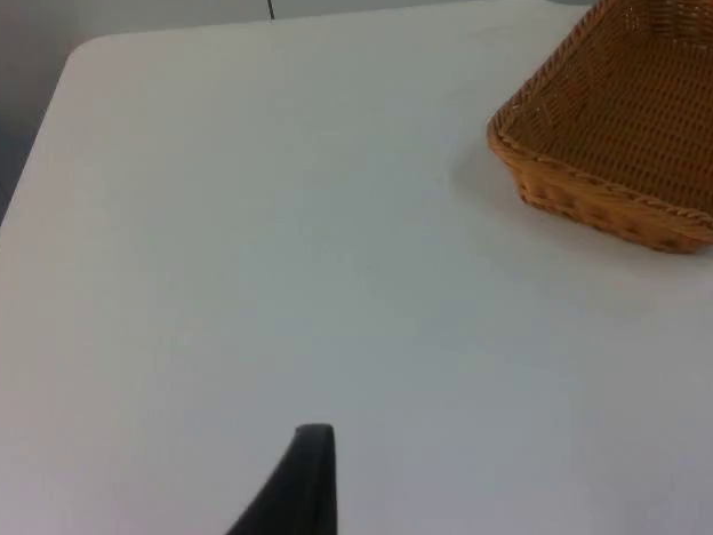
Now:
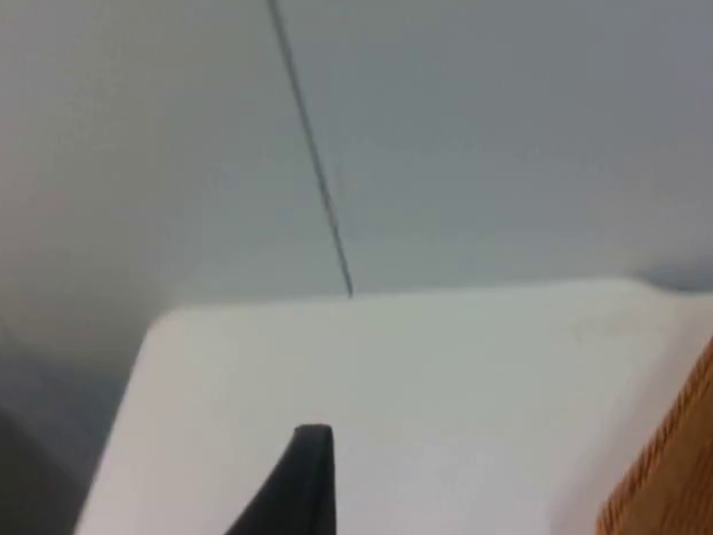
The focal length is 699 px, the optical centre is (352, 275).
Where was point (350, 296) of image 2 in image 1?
[271, 21]
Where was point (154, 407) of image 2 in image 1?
[79, 101]
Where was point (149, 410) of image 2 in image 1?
[74, 104]
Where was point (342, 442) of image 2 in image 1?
[264, 117]
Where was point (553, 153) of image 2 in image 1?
out of view
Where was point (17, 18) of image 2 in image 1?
out of view
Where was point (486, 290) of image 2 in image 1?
[401, 10]
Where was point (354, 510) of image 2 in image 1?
[276, 160]
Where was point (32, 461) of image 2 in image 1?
out of view
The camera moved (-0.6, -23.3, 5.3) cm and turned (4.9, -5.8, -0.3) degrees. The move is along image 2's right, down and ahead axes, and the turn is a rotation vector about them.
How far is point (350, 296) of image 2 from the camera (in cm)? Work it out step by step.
Same point in image 1: (271, 21)
Lens distortion: small
Without the rotation = (271, 21) rotated by (-4.9, 5.8, 0.3) degrees = (344, 88)
Parallax in y = 88 - 296 = -208 px
Pixels from centre = 88 - 275 = -187 px
Depth = (focal length × move down - pixels from centre × move ahead) / parallax = (699 × (-23.3) - (-187) × 5.3) / (-208) = (-16286.7 - (-991.1)) / (-208) = -15295.6 / (-208) = 73.5 cm
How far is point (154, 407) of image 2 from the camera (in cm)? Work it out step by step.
Same point in image 1: (79, 101)
Lens distortion: small
Without the rotation = (79, 101) rotated by (-4.9, 5.8, 0.3) degrees = (162, 167)
Parallax in y = 167 - 407 = -240 px
Pixels from centre = 167 - 275 = -108 px
Depth = (focal length × move down - pixels from centre × move ahead) / parallax = (699 × (-23.3) - (-108) × 5.3) / (-240) = (-16286.7 - (-572.4)) / (-240) = -15714.3 / (-240) = 65.5 cm
